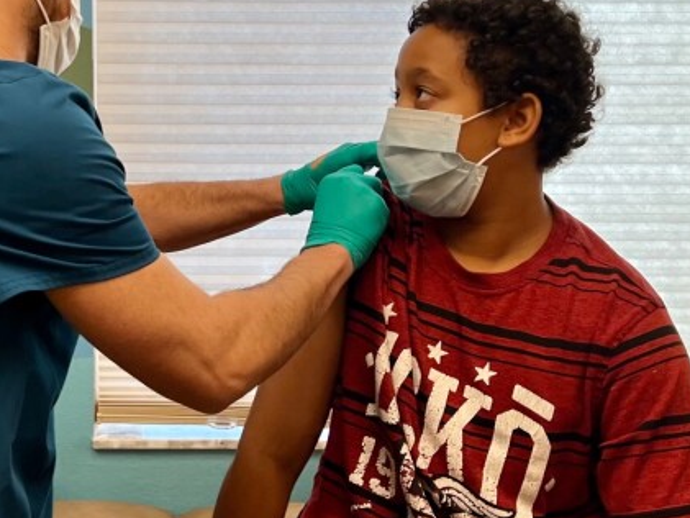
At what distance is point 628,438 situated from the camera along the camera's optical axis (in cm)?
163

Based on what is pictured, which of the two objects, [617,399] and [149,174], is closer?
[617,399]

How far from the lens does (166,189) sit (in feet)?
6.63

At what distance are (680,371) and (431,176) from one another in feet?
1.26

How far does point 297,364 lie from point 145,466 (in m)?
0.97

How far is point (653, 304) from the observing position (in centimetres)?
171

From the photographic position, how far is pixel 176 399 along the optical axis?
1.41 m

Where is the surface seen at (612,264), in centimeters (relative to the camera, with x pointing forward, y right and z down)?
(174, 34, 1)

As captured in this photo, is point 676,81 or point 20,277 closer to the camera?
point 20,277

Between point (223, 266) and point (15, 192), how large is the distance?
4.41 ft

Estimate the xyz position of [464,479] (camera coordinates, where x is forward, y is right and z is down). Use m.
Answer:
(1.67, 0.15, 0.27)

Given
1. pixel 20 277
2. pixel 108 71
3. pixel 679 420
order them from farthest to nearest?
pixel 108 71, pixel 679 420, pixel 20 277

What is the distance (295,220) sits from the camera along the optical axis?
2617mm

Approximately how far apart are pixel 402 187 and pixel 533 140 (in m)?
0.18

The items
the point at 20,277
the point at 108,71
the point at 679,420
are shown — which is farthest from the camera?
the point at 108,71

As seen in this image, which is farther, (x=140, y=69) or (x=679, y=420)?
(x=140, y=69)

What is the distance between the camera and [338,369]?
1777mm

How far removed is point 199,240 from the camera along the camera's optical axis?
200 cm

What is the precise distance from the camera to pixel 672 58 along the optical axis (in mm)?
2625

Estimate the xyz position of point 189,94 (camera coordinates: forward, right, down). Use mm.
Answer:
(2559, -291, -307)

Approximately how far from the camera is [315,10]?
256 centimetres

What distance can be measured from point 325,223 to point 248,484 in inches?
14.3

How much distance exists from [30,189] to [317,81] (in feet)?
4.44
